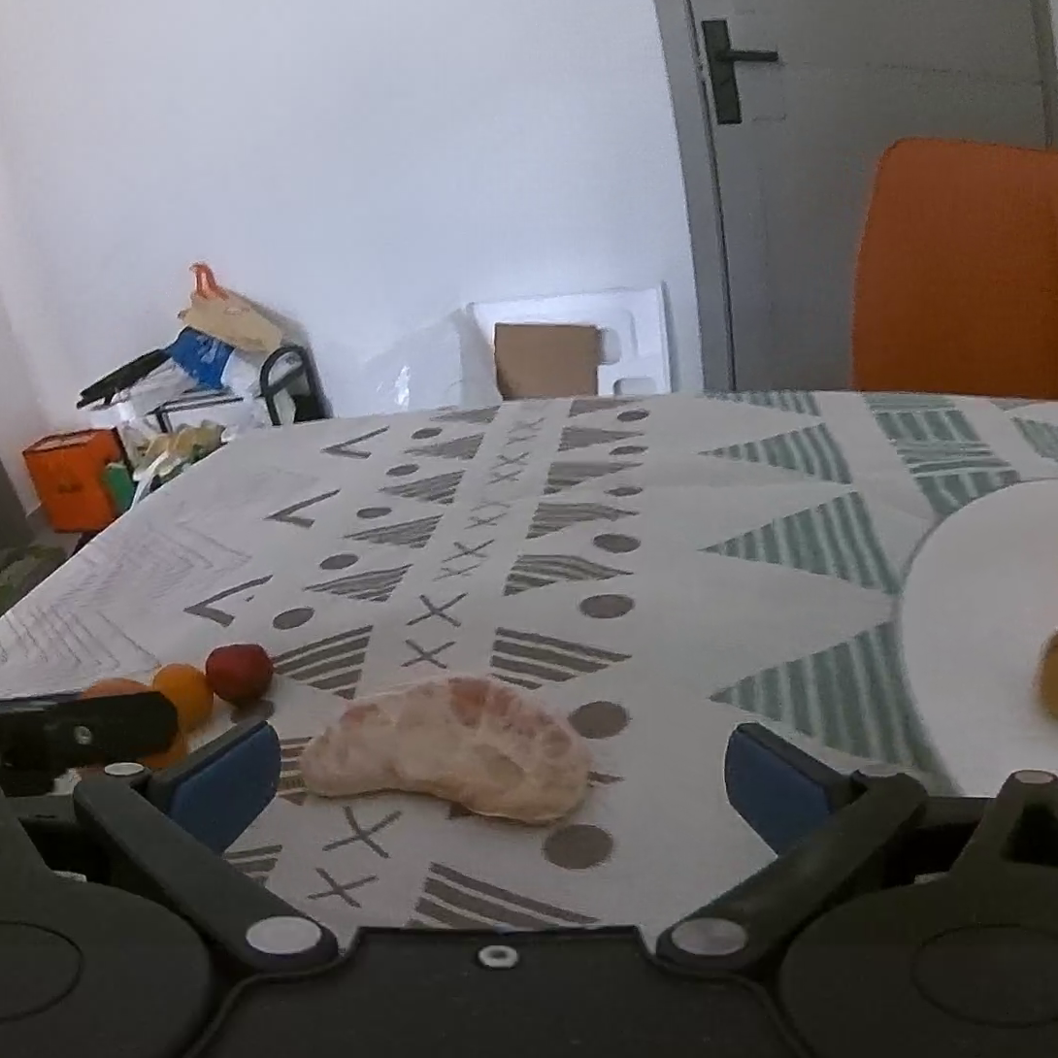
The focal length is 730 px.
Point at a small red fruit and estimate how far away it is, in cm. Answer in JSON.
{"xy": [237, 673], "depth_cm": 24.9}
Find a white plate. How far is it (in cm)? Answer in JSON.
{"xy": [1036, 558], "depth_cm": 20.0}
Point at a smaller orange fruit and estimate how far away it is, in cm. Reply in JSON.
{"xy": [194, 699], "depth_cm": 24.5}
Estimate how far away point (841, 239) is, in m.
1.32
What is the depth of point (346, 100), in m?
1.45
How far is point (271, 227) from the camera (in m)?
1.68
